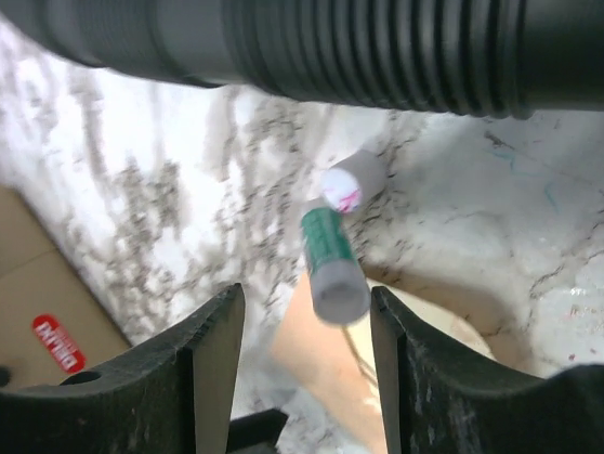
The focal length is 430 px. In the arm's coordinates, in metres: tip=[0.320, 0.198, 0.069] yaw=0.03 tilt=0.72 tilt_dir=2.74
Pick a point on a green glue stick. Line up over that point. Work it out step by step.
Green glue stick: at (339, 288)
Where the gripper would land: (395, 225)
Error right in the image: about 0.015 m (as if seen from straight overhead; perspective puts the point's pixel left of the landing spot)
Error up in the image: about 0.014 m (as if seen from straight overhead; perspective puts the point's pixel below the landing spot)
Image right, in the arm's axes = (cos(yaw), sin(yaw)) = (cos(0.03), sin(0.03)) = (1.000, 0.030)
Image up, in the arm's axes = (-sin(yaw), cos(yaw)) = (-0.030, 1.000)
Move = error right * image right + error up * image up = 0.015 * (1.000, 0.030) + 0.014 * (-0.030, 1.000) = (0.015, 0.014) m
Goal = tip + move = (0.320, 0.198) + (0.015, 0.014) = (0.335, 0.212) m
Length of the move = sqrt(0.015^2 + 0.014^2) = 0.021 m
Lined up to begin with (within 0.02 m)? 0.021 >= 0.02, so no
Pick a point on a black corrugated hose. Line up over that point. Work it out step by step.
Black corrugated hose: at (500, 49)
Where the gripper would land: (395, 225)
Error right in the image: about 0.049 m
Error up in the image: about 0.085 m
Image right, in the arm's axes = (cos(yaw), sin(yaw)) = (cos(0.03), sin(0.03)) = (1.000, 0.030)
Image up, in the arm's axes = (-sin(yaw), cos(yaw)) = (-0.030, 1.000)
Move = error right * image right + error up * image up = 0.049 * (1.000, 0.030) + 0.085 * (-0.030, 1.000) = (0.046, 0.086) m
Goal = tip + move = (0.320, 0.198) + (0.046, 0.086) = (0.366, 0.284) m
Length of the move = sqrt(0.046^2 + 0.086^2) = 0.098 m
Lined up to begin with (within 0.02 m)? 0.098 >= 0.02, so no
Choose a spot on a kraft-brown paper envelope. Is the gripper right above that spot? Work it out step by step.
Kraft-brown paper envelope: at (330, 359)
Where the gripper would land: (395, 225)
Error right in the image: about -0.037 m
Error up in the image: about -0.114 m
Image right, in the arm's axes = (cos(yaw), sin(yaw)) = (cos(0.03), sin(0.03)) = (1.000, 0.030)
Image up, in the arm's axes = (-sin(yaw), cos(yaw)) = (-0.030, 1.000)
Move = error right * image right + error up * image up = -0.037 * (1.000, 0.030) + (-0.114) * (-0.030, 1.000) = (-0.034, -0.115) m
Goal = tip + move = (0.320, 0.198) + (-0.034, -0.115) = (0.286, 0.083) m
Length of the move = sqrt((-0.034)^2 + (-0.115)^2) = 0.120 m
Lined up (within 0.02 m)? 0.120 >= 0.02, so no
